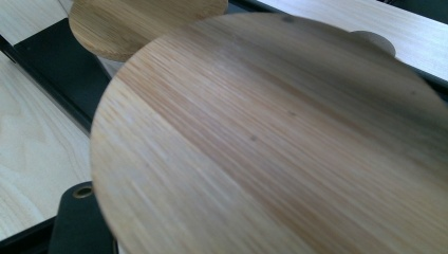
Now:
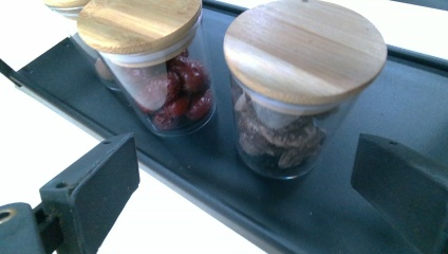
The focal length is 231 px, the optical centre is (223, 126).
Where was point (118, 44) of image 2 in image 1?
[116, 50]
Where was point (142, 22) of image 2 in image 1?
[149, 23]
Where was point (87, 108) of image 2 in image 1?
[82, 100]
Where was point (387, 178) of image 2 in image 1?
on the gripper
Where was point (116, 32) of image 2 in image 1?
[116, 31]
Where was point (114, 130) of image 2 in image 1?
hidden
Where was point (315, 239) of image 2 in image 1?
out of view
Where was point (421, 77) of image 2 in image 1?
out of view
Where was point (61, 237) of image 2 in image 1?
on the gripper
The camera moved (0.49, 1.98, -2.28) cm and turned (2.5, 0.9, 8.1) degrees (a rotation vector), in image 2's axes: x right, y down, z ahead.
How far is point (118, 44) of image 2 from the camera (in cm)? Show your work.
Match in image 1: (116, 50)
Lens distortion: small
Corrected for the turn = (116, 50) rotated by (-2.5, -0.9, -8.1) degrees = (104, 76)
Parallax in y = 76 - 44 = 32 px
Pixels from centre = 76 - 126 = -50 px
Depth = (focal length * move down - pixels from centre * move ahead) / parallax = (231 * 1.98 - (-50) * (-2.28)) / 32 = (457.38 - 114) / 32 = 343.38 / 32 = 10.7 cm
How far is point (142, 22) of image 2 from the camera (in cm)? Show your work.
Match in image 1: (149, 23)
Lens distortion: small
Corrected for the turn = (149, 23) rotated by (-2.5, -0.9, -8.1) degrees = (133, 46)
Parallax in y = 46 - 22 = 24 px
Pixels from centre = 46 - 126 = -80 px
Depth = (focal length * move down - pixels from centre * move ahead) / parallax = (231 * 1.98 - (-80) * (-2.28)) / 24 = (457.38 - 182.4) / 24 = 274.98 / 24 = 11.5 cm
